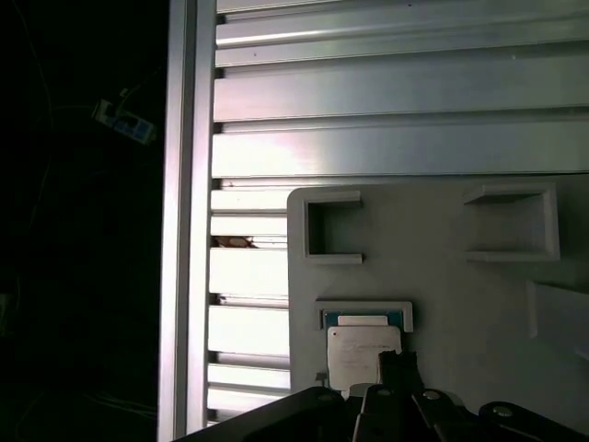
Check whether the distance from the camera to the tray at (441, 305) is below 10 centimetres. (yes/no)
No
